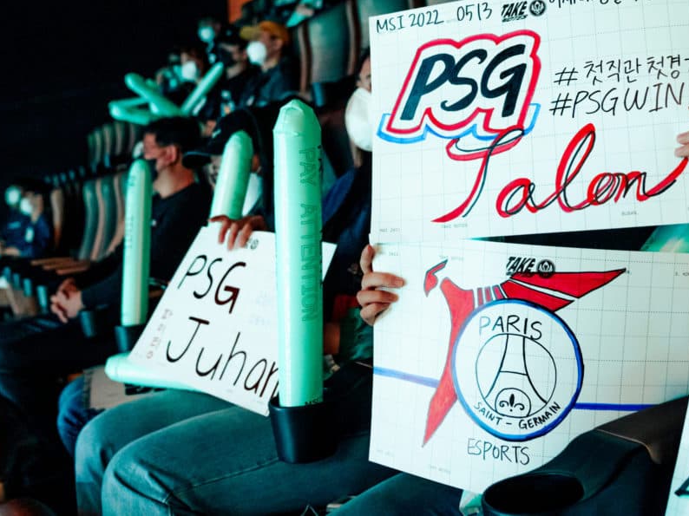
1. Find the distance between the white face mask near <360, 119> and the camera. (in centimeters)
176.9 centimeters.
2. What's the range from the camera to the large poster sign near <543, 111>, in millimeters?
1204 millimeters.
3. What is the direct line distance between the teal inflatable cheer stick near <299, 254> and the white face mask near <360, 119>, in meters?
0.534 meters.
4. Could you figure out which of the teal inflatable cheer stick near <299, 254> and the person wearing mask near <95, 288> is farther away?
The person wearing mask.
